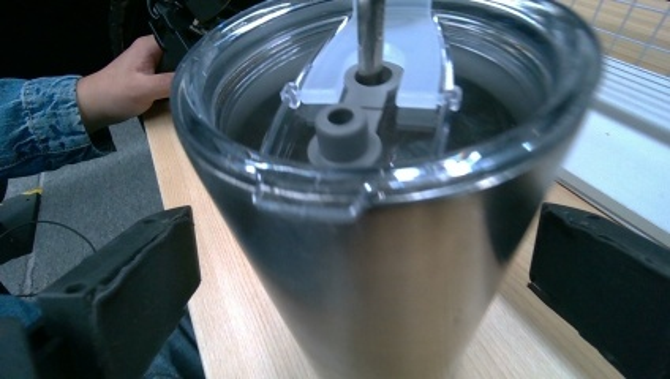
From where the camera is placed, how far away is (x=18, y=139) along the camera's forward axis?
12.55 inches

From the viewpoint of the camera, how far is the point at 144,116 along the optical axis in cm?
38.5

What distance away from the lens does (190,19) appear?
12.07 inches

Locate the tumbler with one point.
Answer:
(380,261)

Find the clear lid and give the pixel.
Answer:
[372,103]

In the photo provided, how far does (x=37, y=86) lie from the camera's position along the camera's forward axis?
1.062 ft

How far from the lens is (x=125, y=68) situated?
1.112ft

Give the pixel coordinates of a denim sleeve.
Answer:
(41, 122)

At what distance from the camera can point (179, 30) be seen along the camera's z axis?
0.989 ft
